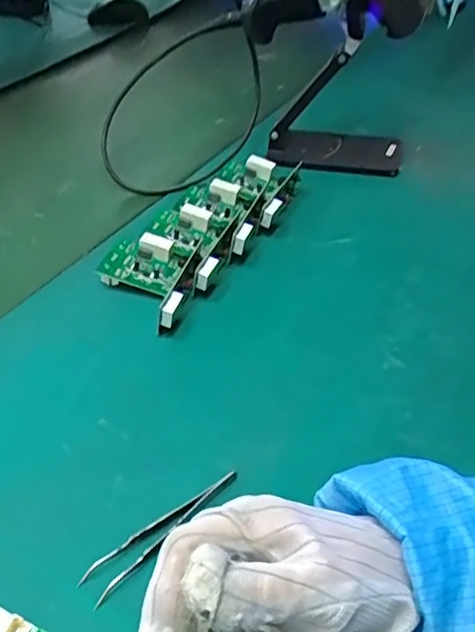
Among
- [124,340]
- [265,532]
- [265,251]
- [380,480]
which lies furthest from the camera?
[265,251]

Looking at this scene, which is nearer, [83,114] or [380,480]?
[380,480]

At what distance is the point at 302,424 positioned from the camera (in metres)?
0.431

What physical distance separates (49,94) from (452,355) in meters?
0.800

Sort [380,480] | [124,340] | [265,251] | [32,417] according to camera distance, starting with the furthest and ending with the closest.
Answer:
[265,251] > [124,340] > [32,417] > [380,480]

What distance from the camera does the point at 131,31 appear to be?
1.153 meters

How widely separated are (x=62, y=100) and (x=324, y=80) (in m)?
0.460

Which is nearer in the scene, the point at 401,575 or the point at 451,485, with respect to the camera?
the point at 401,575

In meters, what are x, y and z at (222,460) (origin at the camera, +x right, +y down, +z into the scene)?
(-0.011, 0.100, 0.405)

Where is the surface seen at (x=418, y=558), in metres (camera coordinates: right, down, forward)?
(0.078, 0.105, 0.253)

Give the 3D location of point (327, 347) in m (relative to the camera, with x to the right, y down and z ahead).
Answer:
(0.073, 0.027, 0.491)

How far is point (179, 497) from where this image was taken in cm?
38.5

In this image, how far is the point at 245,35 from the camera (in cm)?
70.9

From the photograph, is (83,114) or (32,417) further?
(83,114)

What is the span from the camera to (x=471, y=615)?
0.267 metres

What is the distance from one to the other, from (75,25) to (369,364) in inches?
41.48

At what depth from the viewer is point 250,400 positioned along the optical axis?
0.446 meters

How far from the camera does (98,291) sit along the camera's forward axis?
0.539 metres

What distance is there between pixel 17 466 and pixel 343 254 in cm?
34.5

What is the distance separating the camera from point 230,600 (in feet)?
0.659

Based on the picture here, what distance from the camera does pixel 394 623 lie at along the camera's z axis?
0.252m

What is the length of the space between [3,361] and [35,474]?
4.57 inches

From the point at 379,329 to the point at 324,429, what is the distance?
11.8cm
